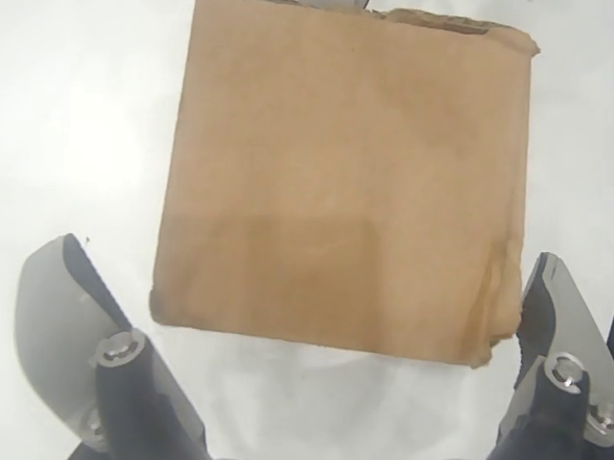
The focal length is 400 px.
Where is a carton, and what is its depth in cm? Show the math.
Location: (342, 176)
Edges: (328, 345), (375, 12)
Apparent size = sqrt((375 - 328)^2 + (345 - 12)^2) = 336 px
Physical size: about 8.7 cm
Depth = focal length * physical size / apparent size = 400 * 8.7 / 336 = 10.4 cm
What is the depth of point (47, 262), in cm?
8.8
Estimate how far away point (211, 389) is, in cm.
16.7
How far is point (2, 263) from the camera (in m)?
0.168
